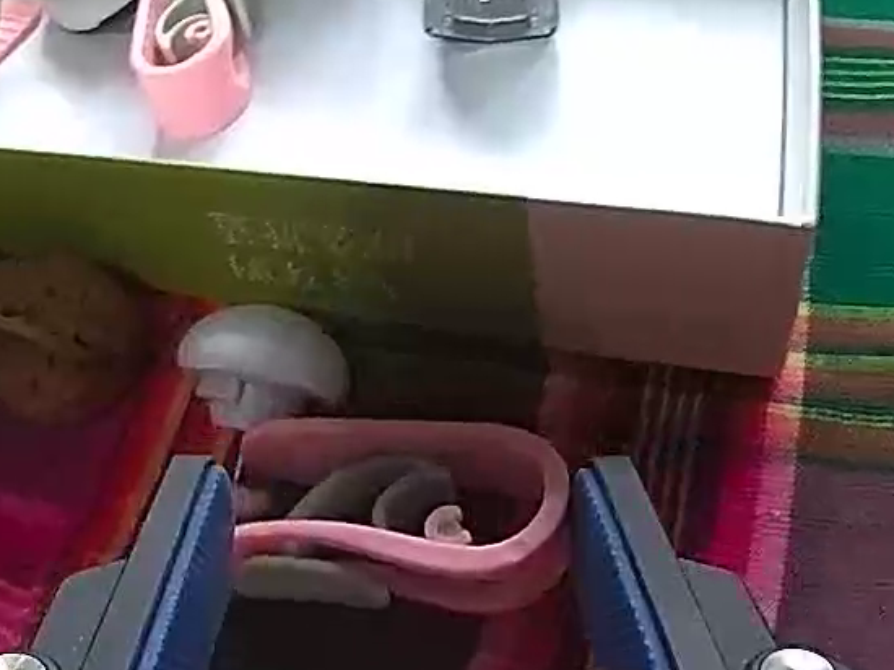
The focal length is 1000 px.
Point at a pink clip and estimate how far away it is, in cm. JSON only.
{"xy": [195, 49], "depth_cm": 20.2}
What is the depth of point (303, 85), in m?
0.207
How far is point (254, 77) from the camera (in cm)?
21.2
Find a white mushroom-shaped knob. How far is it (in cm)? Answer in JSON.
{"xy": [257, 365], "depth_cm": 14.4}
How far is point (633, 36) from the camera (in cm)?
19.8
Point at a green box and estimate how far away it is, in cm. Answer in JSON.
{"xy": [582, 225], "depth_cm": 12.9}
